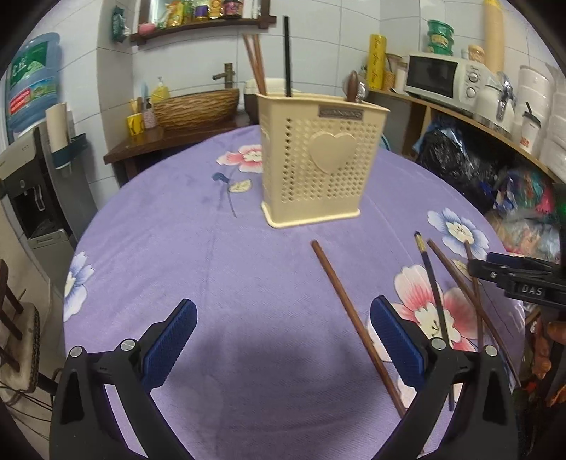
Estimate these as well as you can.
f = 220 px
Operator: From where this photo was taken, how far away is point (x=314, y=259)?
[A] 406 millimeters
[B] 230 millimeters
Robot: B
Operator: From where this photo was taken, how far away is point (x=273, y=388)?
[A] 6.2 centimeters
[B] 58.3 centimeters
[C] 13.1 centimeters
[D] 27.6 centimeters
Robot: C
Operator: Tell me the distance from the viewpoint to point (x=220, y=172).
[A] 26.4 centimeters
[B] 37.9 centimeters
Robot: B
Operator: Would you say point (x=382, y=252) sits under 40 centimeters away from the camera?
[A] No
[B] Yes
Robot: B
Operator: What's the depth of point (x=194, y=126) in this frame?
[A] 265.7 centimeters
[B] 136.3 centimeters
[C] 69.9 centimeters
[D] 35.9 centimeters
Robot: C
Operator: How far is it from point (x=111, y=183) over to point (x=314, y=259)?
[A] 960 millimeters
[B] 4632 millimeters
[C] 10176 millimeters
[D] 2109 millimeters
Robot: A
